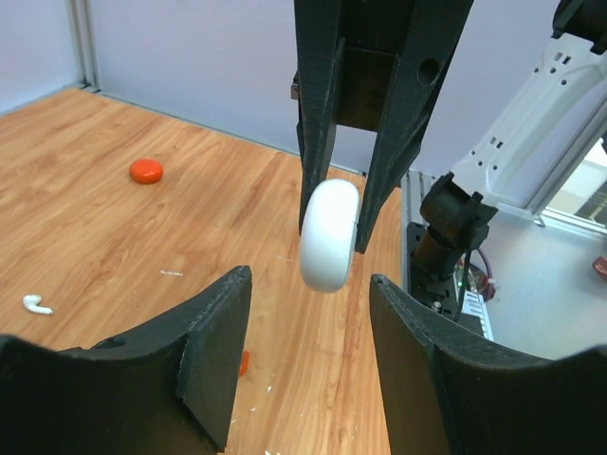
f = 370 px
the point at x=587, y=404 depth estimate	3 cm
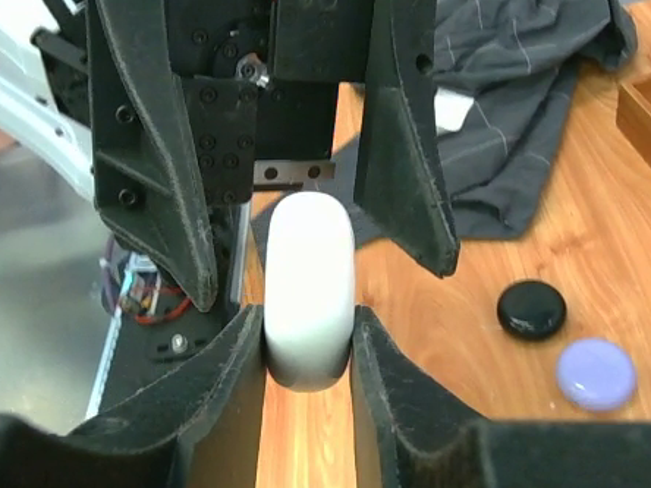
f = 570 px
the point at x=376, y=204 depth estimate	23 cm
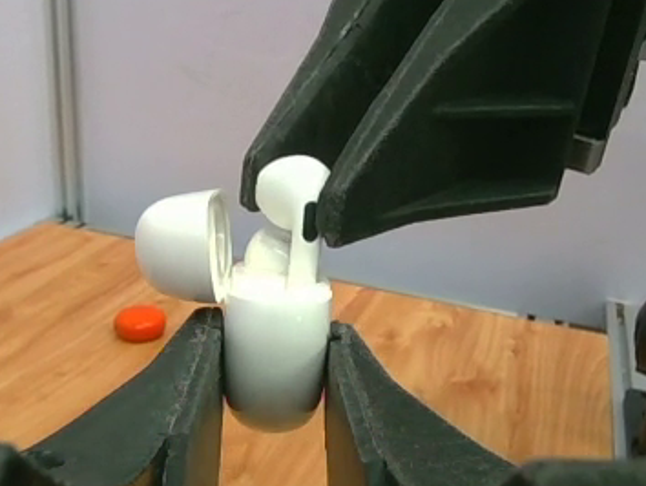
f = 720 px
the point at x=393, y=284 depth estimate	92 cm
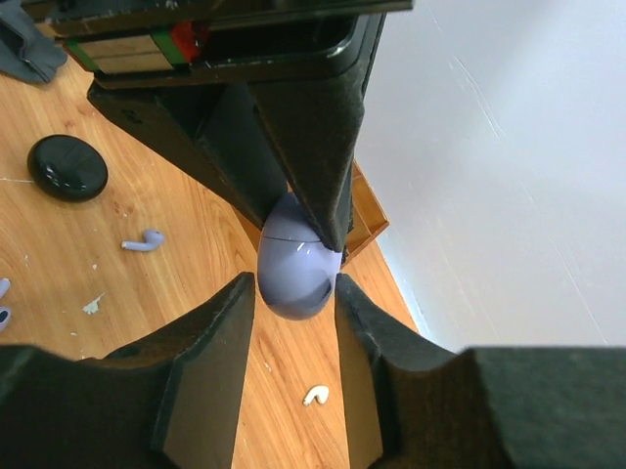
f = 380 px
the point at x=271, y=76 depth estimate	7 cm
